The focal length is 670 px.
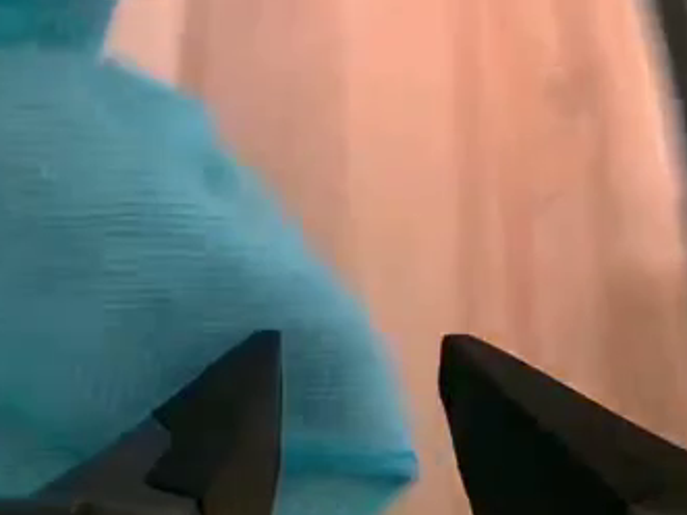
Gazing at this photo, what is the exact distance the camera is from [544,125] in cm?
18.8

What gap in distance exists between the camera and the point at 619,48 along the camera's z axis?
0.20 meters

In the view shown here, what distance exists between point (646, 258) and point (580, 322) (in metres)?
0.03

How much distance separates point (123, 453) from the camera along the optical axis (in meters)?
0.06

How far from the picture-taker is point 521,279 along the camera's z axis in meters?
0.17

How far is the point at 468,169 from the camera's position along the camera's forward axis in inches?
6.98

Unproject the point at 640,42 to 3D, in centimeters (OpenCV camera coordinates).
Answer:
(9.0, -6.5, 20.7)

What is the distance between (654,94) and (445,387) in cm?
13.8

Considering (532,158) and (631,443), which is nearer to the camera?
(631,443)

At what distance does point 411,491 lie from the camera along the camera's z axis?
14.6 centimetres

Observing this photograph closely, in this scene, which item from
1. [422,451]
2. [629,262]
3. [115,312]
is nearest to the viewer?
[115,312]

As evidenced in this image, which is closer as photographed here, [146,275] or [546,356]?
[146,275]

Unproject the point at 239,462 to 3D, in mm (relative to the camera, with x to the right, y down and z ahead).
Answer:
(-11, 21, 69)

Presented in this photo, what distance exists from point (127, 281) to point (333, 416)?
1.67 inches

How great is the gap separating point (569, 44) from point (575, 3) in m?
0.02

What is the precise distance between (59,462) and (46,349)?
0.058 feet

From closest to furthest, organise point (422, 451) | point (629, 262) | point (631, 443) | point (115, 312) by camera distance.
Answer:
1. point (631, 443)
2. point (115, 312)
3. point (422, 451)
4. point (629, 262)

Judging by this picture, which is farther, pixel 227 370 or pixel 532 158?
pixel 532 158

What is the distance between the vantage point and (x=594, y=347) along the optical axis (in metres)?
0.17

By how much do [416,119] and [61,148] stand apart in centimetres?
9.7

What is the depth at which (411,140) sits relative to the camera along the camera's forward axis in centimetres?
17.6

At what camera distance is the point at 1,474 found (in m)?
0.10

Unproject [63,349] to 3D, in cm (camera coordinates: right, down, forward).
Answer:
(-4.5, 1.5, 10.6)
